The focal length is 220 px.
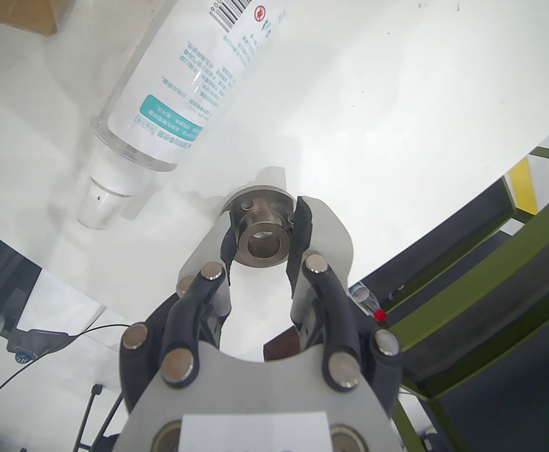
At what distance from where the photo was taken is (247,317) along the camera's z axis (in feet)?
0.62

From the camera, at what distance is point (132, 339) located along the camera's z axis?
2.65 inches

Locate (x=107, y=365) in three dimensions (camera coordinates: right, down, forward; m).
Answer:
(-0.854, 0.717, 1.056)

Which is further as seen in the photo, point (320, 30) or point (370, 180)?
point (370, 180)

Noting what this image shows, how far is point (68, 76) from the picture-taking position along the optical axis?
0.10 meters

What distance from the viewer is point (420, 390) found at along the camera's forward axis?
0.67m

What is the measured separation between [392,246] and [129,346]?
170 millimetres

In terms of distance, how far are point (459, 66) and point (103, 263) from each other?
25.6 cm

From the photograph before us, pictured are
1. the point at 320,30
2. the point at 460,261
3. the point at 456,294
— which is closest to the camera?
the point at 320,30

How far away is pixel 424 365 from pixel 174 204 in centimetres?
83.2

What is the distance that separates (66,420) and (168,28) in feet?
7.21

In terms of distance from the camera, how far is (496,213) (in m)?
0.83

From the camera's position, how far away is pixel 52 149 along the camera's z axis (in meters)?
0.11

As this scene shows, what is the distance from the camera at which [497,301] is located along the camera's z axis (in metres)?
0.55

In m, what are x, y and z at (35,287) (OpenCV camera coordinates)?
(-0.541, 0.141, 0.445)

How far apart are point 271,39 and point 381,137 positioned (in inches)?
3.19

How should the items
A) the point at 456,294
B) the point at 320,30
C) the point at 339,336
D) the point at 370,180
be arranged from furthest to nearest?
the point at 456,294 > the point at 370,180 > the point at 320,30 > the point at 339,336

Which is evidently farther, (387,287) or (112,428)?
(112,428)

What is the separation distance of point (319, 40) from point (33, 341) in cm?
87.9

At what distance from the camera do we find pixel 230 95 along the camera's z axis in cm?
11.0

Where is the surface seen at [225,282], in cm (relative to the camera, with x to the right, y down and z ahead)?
(-2.0, 2.2, 8.6)

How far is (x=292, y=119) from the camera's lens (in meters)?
0.12

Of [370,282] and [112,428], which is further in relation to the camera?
[112,428]
